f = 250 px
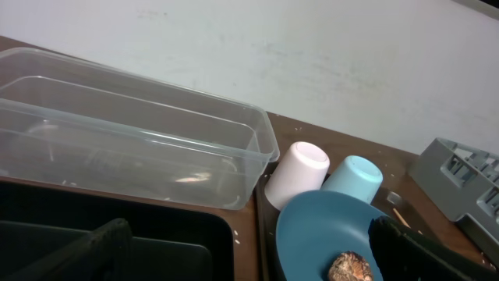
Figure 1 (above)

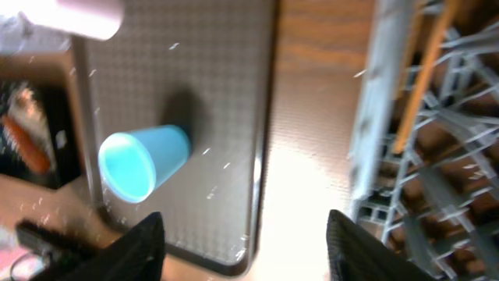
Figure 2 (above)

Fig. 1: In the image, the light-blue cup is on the right.
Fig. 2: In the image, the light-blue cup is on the left.
